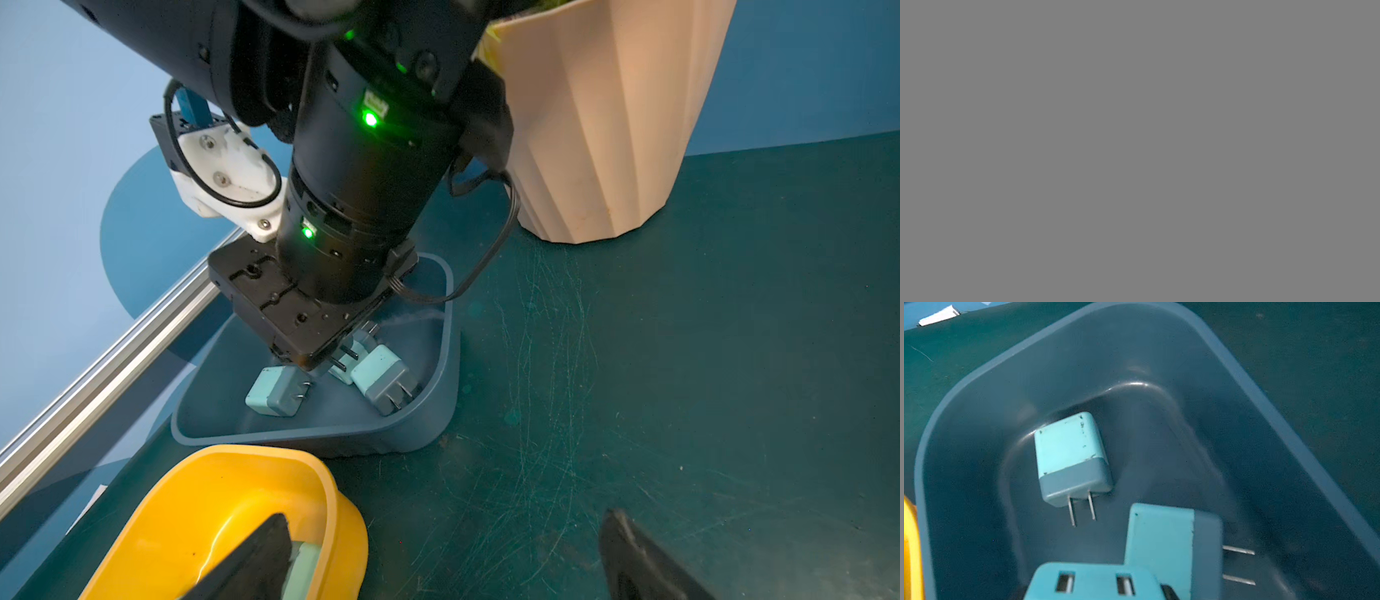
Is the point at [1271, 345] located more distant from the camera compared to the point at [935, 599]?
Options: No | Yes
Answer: Yes
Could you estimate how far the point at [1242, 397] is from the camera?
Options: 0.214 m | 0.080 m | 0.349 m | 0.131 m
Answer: 0.131 m
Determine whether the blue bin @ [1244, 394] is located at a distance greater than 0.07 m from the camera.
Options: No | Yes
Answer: Yes
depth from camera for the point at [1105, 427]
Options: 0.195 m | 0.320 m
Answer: 0.195 m
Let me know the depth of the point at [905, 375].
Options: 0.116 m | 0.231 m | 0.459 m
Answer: 0.231 m
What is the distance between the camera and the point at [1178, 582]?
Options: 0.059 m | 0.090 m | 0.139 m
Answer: 0.139 m
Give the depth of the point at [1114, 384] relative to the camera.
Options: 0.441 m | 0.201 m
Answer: 0.201 m
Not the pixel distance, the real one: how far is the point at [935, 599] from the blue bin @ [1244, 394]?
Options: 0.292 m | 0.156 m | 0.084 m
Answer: 0.156 m
